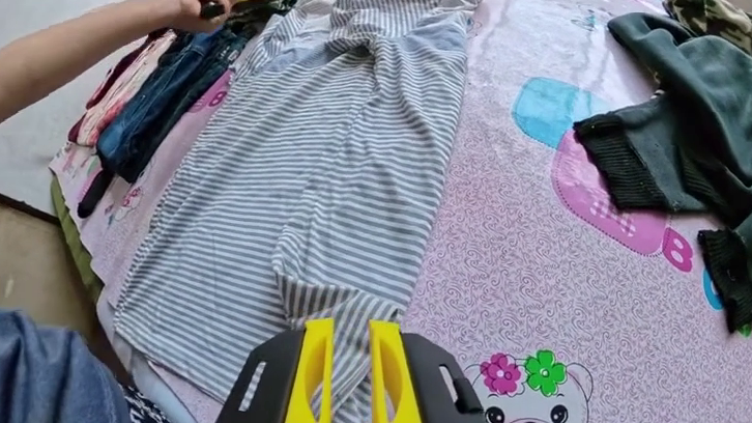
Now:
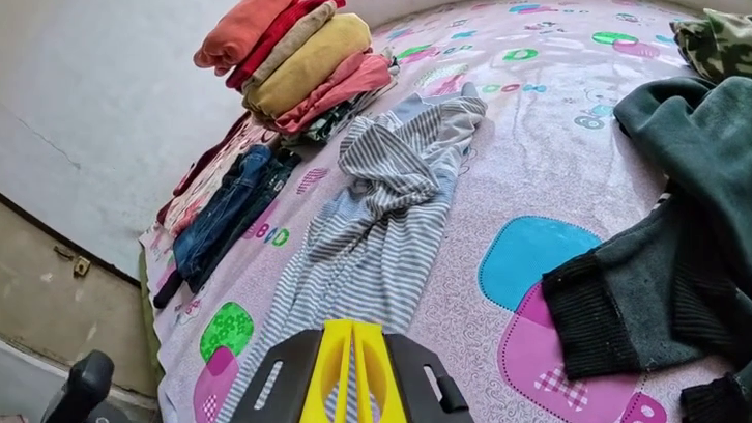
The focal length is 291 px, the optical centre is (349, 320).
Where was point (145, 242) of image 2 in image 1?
[56, 167]
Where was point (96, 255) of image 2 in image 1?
[4, 194]
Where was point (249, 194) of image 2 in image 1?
[198, 63]
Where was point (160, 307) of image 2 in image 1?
[85, 215]
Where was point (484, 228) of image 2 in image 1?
[507, 81]
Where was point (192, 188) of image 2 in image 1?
[109, 93]
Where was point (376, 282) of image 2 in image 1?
[399, 116]
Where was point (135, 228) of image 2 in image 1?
[44, 154]
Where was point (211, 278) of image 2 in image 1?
[153, 160]
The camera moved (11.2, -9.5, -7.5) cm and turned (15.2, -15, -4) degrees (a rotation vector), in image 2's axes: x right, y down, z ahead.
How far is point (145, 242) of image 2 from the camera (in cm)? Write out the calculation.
In image 1: (56, 167)
Lens distortion: too large to triangulate
Estimated depth ~ 160.8 cm
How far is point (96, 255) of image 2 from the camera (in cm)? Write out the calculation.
In image 1: (4, 194)
Lens distortion: too large to triangulate
Estimated depth ~ 146.8 cm
